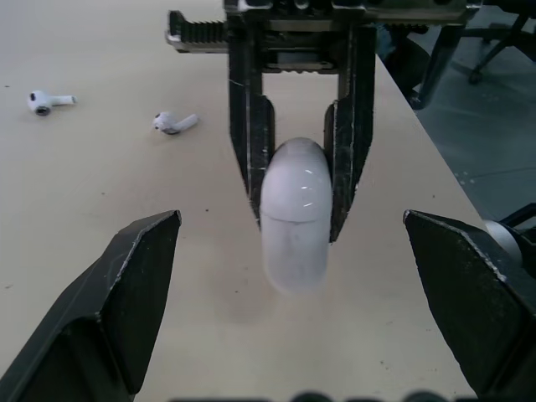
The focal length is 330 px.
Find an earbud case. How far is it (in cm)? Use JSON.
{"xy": [291, 220], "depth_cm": 9.0}
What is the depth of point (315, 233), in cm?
9.3
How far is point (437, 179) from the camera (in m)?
0.206
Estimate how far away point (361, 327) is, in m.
0.145
